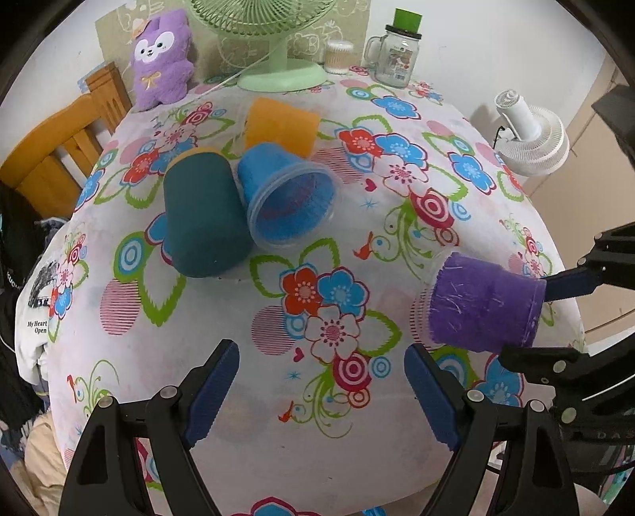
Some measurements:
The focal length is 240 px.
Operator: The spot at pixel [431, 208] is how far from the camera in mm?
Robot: about 238 mm
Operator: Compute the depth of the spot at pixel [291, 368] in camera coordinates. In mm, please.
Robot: about 168 mm
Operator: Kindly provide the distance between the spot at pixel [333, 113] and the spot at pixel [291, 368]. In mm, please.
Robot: about 339 mm
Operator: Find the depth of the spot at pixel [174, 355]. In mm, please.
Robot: about 163 mm
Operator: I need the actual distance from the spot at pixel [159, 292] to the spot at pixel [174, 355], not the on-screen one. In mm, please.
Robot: about 58 mm
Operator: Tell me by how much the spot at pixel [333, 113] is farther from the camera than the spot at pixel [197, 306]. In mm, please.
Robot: about 122 mm
